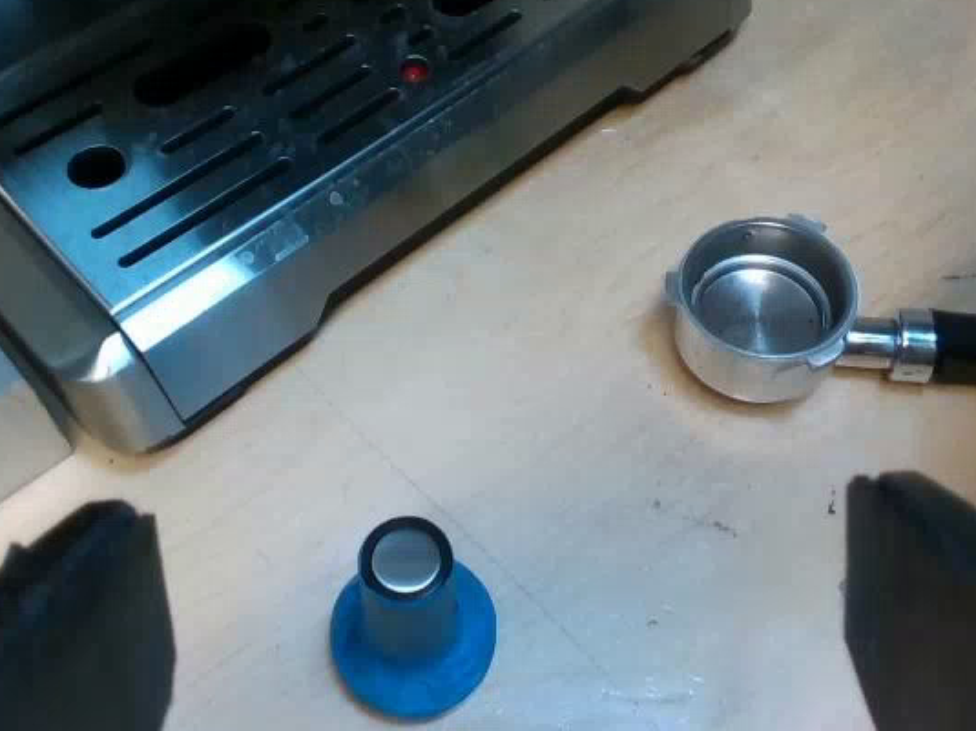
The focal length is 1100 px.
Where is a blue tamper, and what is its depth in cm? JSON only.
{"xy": [415, 622], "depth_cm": 29.1}
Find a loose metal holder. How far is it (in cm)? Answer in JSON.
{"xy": [767, 305], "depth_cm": 39.0}
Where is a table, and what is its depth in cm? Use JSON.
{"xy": [617, 531], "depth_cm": 36.2}
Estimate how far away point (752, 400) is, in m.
0.37
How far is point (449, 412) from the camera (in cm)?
38.5
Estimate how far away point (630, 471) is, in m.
0.37
